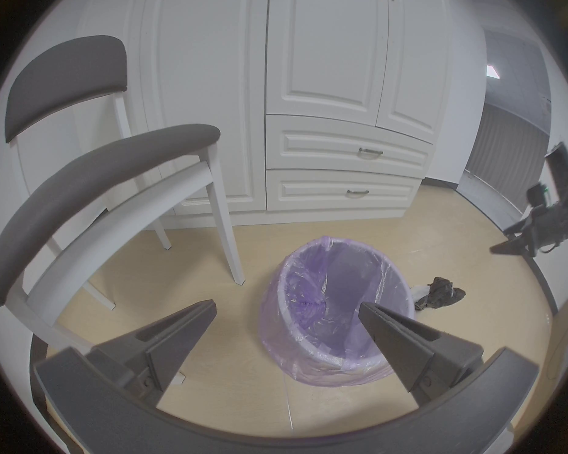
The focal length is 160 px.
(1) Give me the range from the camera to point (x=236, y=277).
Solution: 456 millimeters.
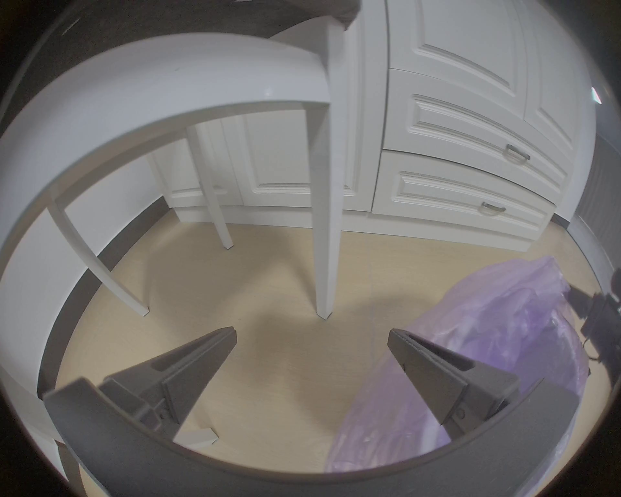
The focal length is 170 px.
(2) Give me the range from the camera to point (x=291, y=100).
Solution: 75 millimeters.
